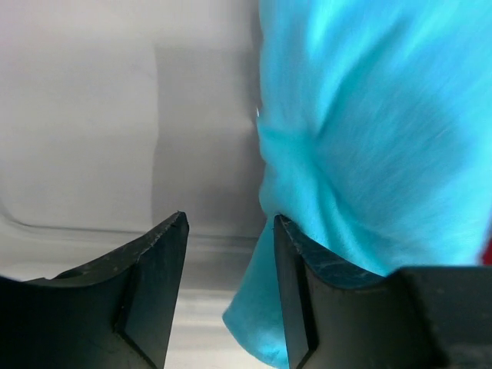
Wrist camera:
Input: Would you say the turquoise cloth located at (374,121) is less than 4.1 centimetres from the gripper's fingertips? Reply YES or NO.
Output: NO
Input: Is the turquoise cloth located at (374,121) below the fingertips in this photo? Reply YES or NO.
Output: NO
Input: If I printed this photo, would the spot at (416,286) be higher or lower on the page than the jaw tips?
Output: lower
